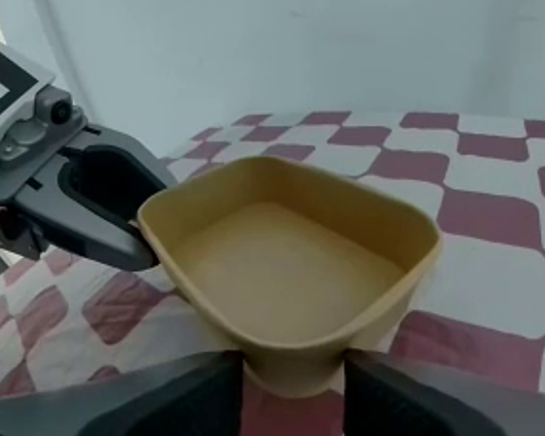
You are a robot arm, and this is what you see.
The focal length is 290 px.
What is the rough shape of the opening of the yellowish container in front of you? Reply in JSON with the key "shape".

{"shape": "rounded rectangle"}

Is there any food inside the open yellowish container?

No, the container is empty.

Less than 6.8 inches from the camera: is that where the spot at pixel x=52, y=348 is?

no

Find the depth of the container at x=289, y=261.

Relative to the camera, the container at x=289, y=261 sits at a depth of 6.3 inches.

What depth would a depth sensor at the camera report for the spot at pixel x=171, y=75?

Seen from the camera, the spot at pixel x=171, y=75 lies at a depth of 24.5 inches.

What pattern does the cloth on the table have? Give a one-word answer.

Checkered

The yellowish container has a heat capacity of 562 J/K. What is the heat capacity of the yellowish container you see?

The yellowish container's heat capacity is 562 J/K.

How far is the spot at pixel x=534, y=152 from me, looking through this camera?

The range from the camera to the spot at pixel x=534, y=152 is 9.9 inches.

